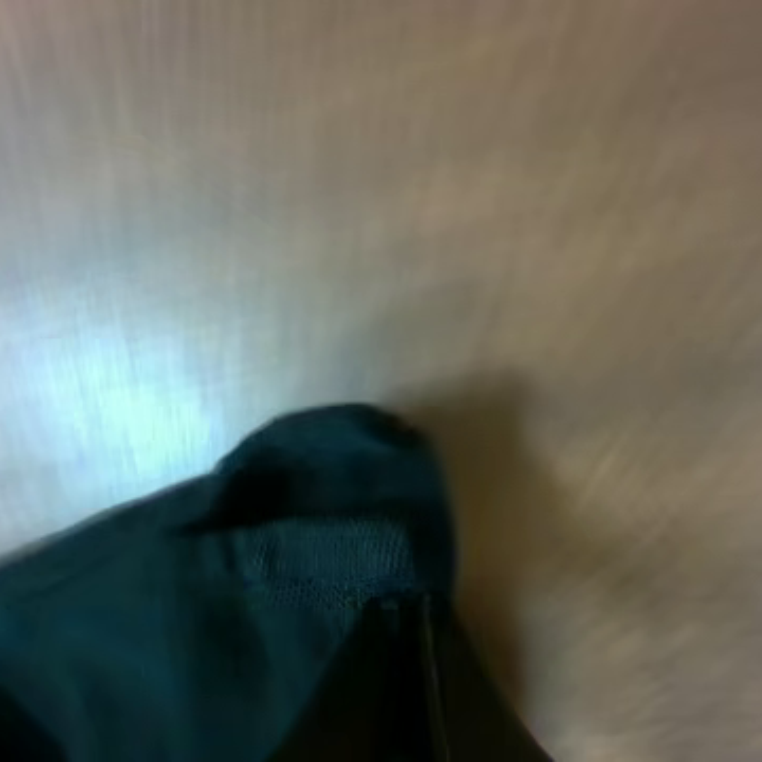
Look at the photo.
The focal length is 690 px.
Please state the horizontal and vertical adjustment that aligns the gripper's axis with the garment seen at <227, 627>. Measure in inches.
left by 1.4 / down by 1.1

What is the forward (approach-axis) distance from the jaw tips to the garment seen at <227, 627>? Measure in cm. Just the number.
2.9

